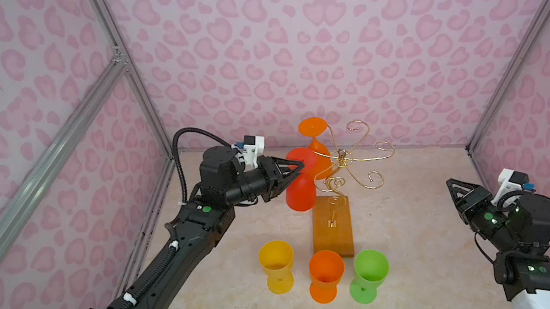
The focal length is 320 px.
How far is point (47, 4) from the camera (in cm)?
69.6
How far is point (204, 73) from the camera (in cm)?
101.8
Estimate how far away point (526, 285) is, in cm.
50.2
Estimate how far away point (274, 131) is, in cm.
119.9
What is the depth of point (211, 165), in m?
0.56
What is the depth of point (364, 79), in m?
1.04
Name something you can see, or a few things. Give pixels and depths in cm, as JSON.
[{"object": "yellow wine glass", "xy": [276, 257], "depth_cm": 83.3}, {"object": "gold wire glass rack", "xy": [343, 157], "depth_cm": 76.5}]
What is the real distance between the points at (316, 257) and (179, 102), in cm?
72.6
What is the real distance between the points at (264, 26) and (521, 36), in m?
0.75
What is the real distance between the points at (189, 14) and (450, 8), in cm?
72.5
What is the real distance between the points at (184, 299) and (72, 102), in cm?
57.8
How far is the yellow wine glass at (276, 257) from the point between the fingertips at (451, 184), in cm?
46.6
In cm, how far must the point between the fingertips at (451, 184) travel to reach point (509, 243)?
18.9
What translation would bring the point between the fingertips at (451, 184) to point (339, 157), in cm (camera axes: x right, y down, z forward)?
-25.4, -6.3, 3.3
